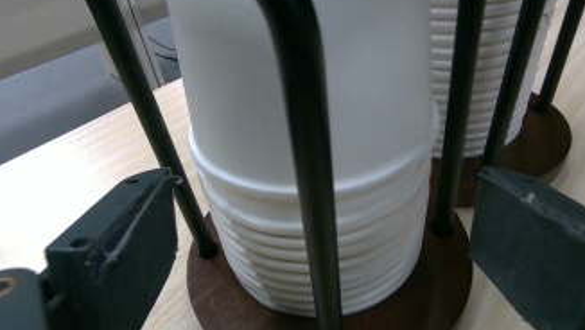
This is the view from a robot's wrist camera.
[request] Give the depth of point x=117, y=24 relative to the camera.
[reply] 9.5 cm
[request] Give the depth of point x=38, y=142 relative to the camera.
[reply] 151.7 cm
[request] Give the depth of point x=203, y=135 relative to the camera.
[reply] 9.7 cm
